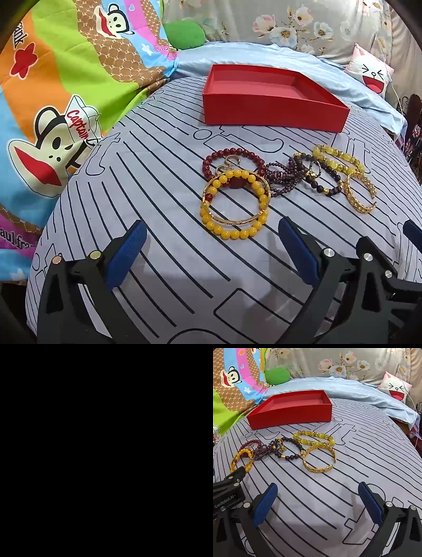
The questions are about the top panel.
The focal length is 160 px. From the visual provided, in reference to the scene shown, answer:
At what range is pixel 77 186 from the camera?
16.4 centimetres

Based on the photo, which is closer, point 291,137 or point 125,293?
point 125,293

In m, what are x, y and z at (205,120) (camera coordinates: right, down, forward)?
(-0.010, -0.082, 0.248)

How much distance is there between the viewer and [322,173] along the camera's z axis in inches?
6.46

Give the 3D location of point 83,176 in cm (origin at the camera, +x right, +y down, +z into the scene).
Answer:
(-18.1, 0.6, 17.7)

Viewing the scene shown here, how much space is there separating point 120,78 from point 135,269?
0.45 m

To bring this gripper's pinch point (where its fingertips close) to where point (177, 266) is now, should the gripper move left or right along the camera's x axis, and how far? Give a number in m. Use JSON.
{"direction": "left", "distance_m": 0.026}

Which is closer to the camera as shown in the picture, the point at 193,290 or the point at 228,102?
the point at 193,290

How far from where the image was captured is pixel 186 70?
0.50 meters

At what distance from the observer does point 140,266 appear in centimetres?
10.8

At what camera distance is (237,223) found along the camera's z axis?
0.13 metres

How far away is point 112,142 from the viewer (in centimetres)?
22.2

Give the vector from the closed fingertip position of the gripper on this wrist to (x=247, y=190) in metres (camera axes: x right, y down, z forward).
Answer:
(0.036, -0.017, 0.026)

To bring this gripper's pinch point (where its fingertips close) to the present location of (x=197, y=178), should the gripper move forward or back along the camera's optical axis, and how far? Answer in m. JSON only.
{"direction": "forward", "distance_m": 0.039}

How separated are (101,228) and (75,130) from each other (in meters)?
0.23

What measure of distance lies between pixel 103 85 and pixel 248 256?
1.442 ft

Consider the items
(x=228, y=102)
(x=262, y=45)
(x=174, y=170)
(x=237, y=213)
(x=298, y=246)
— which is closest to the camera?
(x=298, y=246)

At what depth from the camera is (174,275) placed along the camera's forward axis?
0.342 feet

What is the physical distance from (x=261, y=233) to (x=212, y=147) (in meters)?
0.12

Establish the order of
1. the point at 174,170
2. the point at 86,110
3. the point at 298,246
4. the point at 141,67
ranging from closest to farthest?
the point at 298,246, the point at 174,170, the point at 86,110, the point at 141,67

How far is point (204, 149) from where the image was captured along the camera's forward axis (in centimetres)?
19.8

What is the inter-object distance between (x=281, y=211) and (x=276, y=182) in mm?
33

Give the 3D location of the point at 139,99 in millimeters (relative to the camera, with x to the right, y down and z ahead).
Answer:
(-186, -187, 362)

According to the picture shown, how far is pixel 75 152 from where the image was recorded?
0.23 m

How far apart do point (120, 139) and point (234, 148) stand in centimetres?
17.5

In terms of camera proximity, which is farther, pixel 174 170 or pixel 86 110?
pixel 86 110

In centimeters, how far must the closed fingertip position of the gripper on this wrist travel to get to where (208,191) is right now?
2.5
